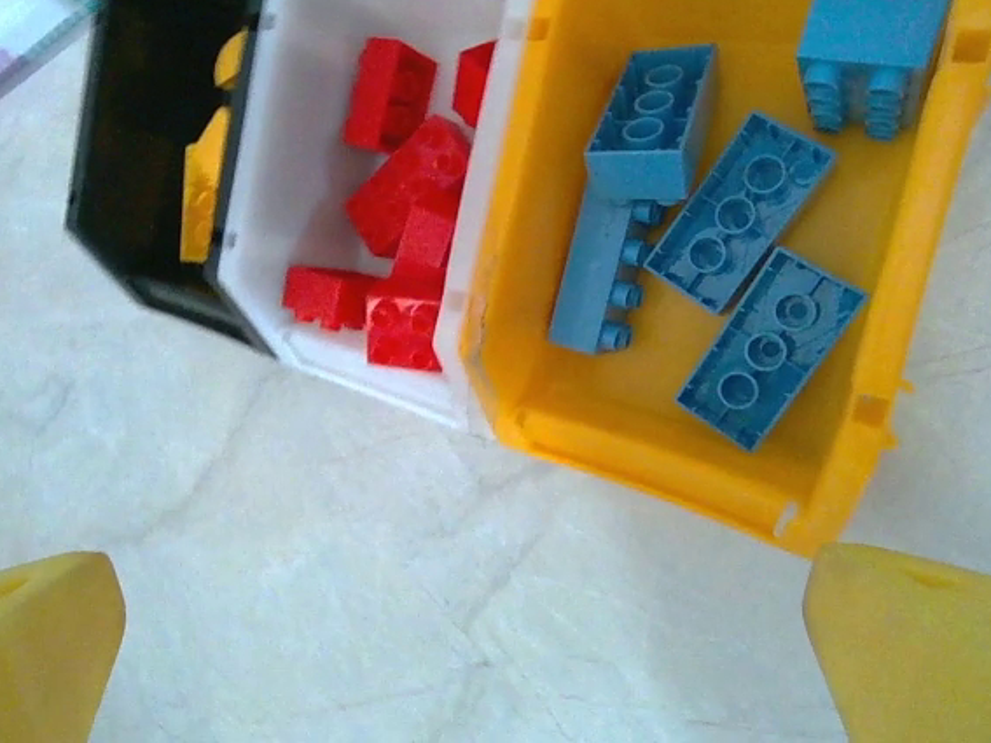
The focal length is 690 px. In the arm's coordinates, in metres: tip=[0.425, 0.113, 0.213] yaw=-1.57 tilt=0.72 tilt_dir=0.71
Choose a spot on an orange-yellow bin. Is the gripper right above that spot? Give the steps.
Orange-yellow bin: at (670, 448)
Spot straight below the gripper: (692, 457)
Offset right in the picture ≈ -0.008 m
Offset up in the picture ≈ 0.002 m
Picture right, in the arm's axes = (cos(yaw), sin(yaw)) = (cos(-1.57), sin(-1.57)) = (0.001, -1.000)
Picture up, in the arm's axes = (-sin(yaw), cos(yaw)) = (1.000, 0.001)
Move = offset right × picture right + offset up × picture up = -0.008 × (0.001, -1.000) + 0.002 × (1.000, 0.001) = (0.002, 0.008) m
Goal = tip + move = (0.425, 0.113) + (0.002, 0.008) = (0.427, 0.121) m
Distance to move = √(0.002² + 0.008²) = 0.008 m
Lined up (within 0.02 m)? 0.008 < 0.02, so yes
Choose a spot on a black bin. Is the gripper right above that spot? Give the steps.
Black bin: at (135, 131)
Spot straight below the gripper: (692, 457)
Offset right in the picture ≈ -0.273 m
Offset up in the picture ≈ 0.157 m
Picture right, in the arm's axes = (cos(yaw), sin(yaw)) = (cos(-1.57), sin(-1.57)) = (0.001, -1.000)
Picture up, in the arm's axes = (-sin(yaw), cos(yaw)) = (1.000, 0.001)
Move = offset right × picture right + offset up × picture up = -0.273 × (0.001, -1.000) + 0.157 × (1.000, 0.001) = (0.157, 0.273) m
Goal = tip + move = (0.425, 0.113) + (0.157, 0.273) = (0.582, 0.386) m
Distance to move = √(0.157² + 0.273²) = 0.315 m
Lined up (within 0.02 m)? 0.315 ≥ 0.02, so no
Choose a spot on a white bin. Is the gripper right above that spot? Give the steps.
White bin: at (311, 9)
Spot straight below the gripper: (692, 457)
Offset right in the picture ≈ -0.138 m
Offset up in the picture ≈ 0.178 m
Picture right, in the arm's axes = (cos(yaw), sin(yaw)) = (cos(-1.57), sin(-1.57)) = (0.001, -1.000)
Picture up, in the arm's axes = (-sin(yaw), cos(yaw)) = (1.000, 0.001)
Move = offset right × picture right + offset up × picture up = -0.138 × (0.001, -1.000) + 0.178 × (1.000, 0.001) = (0.178, 0.138) m
Goal = tip + move = (0.425, 0.113) + (0.178, 0.138) = (0.603, 0.251) m
Distance to move = √(0.178² + 0.138²) = 0.225 m
Lined up (within 0.02 m)? 0.225 ≥ 0.02, so no
